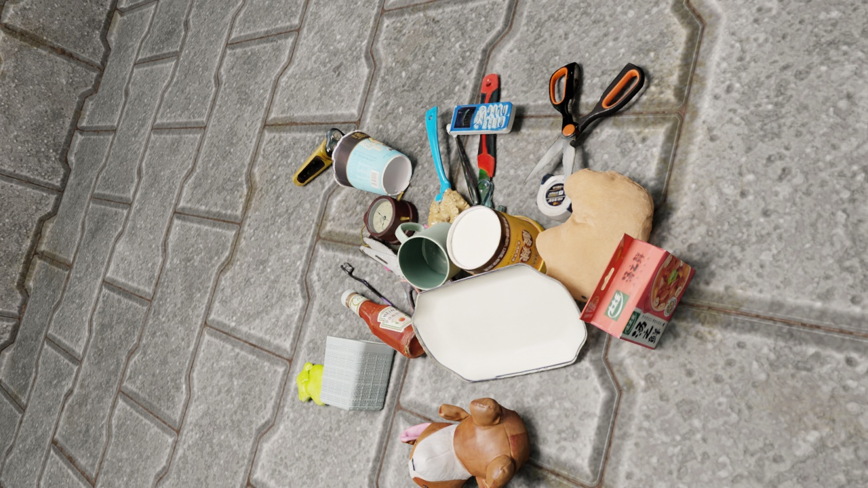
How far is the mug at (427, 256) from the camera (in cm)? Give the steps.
Edge pixels: (420, 224), (420, 290)
Actual span across the line of sight ~ 10.1 cm
Span in the image = 290 - 224 = 66 px
Focal length ~ 620 px
Distance from the camera = focal length * actual span / span in the image = 620 * 10.1 / 66 = 94.9 cm
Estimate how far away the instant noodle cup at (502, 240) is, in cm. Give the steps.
Edge pixels: (448, 231), (542, 231)
Actual span across the line of sight ~ 13.5 cm
Span in the image = 542 - 448 = 94 px
Distance from the camera = focal length * actual span / span in the image = 620 * 13.5 / 94 = 89.0 cm
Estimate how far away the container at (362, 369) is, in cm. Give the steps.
Edge pixels: (361, 340), (352, 410)
Actual span across the line of sight ~ 11.8 cm
Span in the image = sqrt((361 - 352)**2 + (410 - 340)**2) = 71 px
Distance from the camera = focal length * actual span / span in the image = 620 * 11.8 / 71 = 103.0 cm
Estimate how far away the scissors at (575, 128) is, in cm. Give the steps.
Edge pixels: (627, 64), (538, 171)
Actual span across the line of sight ~ 20.2 cm
Span in the image = sqrt((627 - 538)**2 + (171 - 64)**2) = 139 px
Distance from the camera = focal length * actual span / span in the image = 620 * 20.2 / 139 = 90.1 cm
